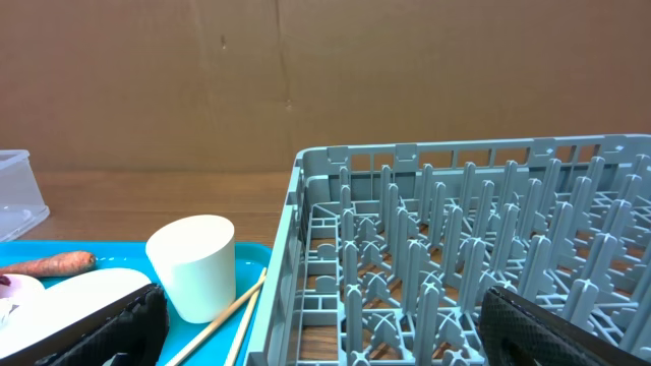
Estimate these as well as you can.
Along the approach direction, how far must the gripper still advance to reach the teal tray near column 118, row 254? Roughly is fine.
27 centimeters
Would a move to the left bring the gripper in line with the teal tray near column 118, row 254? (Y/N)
Y
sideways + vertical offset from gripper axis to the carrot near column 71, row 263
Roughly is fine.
29 centimeters left, 17 centimeters down
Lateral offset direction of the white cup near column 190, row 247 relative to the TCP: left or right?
Left
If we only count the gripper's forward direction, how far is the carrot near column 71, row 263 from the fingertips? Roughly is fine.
23 centimeters
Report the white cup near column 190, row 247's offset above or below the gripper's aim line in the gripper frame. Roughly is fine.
10 centimeters down
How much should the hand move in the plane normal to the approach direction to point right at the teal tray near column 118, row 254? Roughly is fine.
26 centimeters left, 19 centimeters down
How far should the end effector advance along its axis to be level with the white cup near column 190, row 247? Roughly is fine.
17 centimeters
